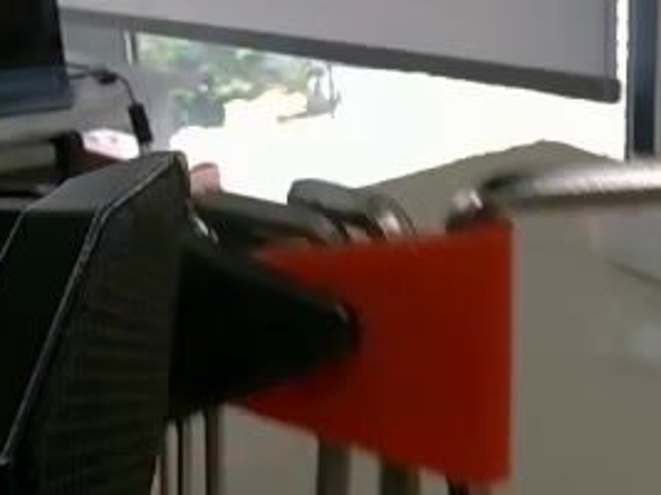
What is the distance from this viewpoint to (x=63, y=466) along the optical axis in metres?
0.067

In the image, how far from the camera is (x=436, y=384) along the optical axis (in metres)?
0.123

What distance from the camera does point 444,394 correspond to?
0.123 meters

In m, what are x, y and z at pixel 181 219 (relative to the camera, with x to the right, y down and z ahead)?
(-0.015, -0.003, 0.099)

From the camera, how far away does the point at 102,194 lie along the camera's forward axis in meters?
0.084

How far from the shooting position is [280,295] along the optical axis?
4.86 inches

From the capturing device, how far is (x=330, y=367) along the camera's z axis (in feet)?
0.425

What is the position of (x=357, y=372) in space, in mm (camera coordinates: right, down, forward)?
(3, 16, 129)

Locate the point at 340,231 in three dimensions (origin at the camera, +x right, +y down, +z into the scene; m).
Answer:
(0.001, -0.003, 0.141)

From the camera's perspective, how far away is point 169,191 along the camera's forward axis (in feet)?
0.312

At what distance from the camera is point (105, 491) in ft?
0.245

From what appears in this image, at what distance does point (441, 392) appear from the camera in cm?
12.3
